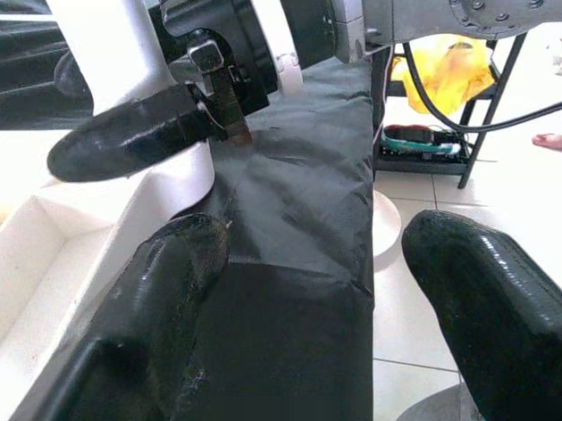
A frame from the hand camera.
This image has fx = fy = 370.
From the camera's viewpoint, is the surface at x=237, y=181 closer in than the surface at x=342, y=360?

no

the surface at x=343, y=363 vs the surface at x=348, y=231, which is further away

the surface at x=348, y=231

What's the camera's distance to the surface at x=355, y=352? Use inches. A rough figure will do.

6 inches

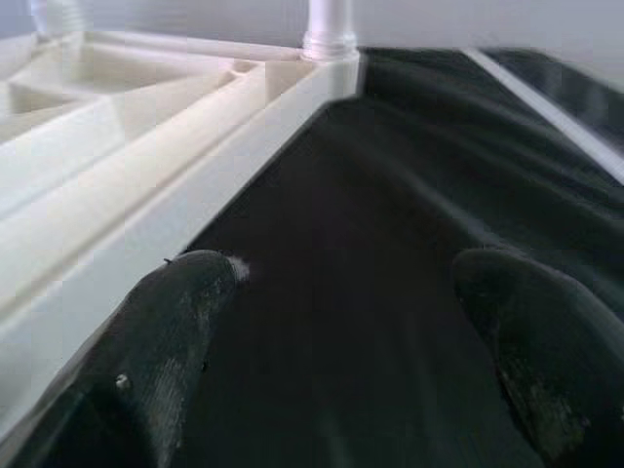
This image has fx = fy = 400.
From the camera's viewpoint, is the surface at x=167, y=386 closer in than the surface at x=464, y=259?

yes

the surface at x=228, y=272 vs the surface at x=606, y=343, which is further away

the surface at x=228, y=272

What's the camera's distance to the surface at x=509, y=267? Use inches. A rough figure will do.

3 inches

